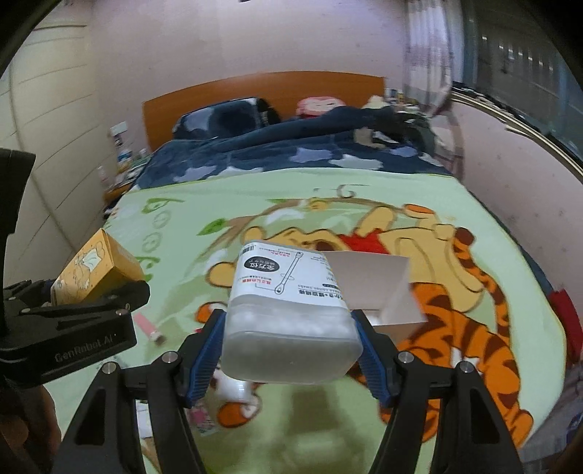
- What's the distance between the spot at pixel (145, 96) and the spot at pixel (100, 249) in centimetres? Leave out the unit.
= 183.0
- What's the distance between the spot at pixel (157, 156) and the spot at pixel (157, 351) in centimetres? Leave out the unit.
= 126.9
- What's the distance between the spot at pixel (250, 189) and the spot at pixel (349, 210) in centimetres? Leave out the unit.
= 35.6
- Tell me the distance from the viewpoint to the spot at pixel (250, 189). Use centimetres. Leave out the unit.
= 77.8
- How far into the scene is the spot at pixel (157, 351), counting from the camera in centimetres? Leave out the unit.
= 38.0
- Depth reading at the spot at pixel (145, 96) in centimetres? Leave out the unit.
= 114.1
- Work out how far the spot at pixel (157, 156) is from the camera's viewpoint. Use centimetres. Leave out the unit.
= 117.3
